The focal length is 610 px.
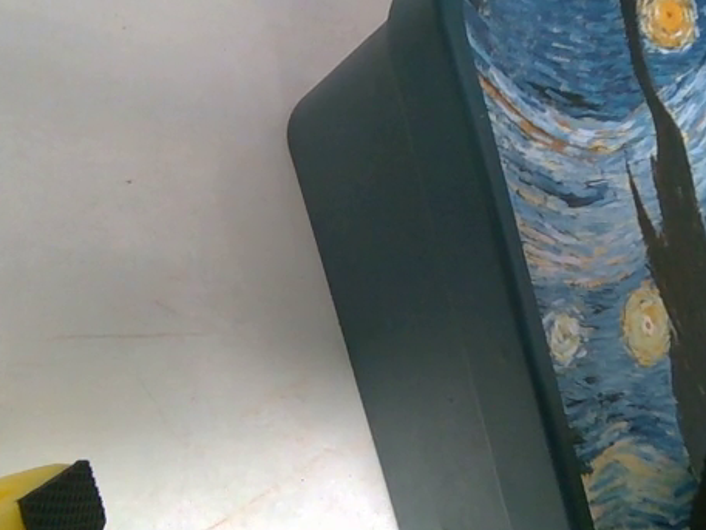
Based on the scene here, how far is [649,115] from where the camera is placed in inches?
3.49

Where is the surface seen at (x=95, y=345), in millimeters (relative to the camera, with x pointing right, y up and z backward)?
(-52, -16, -124)

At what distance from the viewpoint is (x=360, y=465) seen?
145 mm

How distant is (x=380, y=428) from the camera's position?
13.8cm

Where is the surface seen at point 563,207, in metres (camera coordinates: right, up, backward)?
(0.029, 0.008, -0.081)

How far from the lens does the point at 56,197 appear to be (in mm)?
123

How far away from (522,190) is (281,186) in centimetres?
7.3

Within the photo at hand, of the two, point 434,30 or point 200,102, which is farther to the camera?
point 200,102

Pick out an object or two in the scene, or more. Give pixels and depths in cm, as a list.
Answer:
- box (431,362): 10.4 cm

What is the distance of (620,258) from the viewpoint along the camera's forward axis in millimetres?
85

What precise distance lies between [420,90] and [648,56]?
0.036 metres

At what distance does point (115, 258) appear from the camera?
12.6 centimetres

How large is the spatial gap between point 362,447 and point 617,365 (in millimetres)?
77

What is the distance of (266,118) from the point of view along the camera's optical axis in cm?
14.0

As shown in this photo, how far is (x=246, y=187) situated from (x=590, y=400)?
0.087 metres

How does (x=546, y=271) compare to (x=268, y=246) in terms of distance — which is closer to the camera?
(x=546, y=271)

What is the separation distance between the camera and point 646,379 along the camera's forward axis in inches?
3.37

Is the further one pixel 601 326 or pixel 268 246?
pixel 268 246
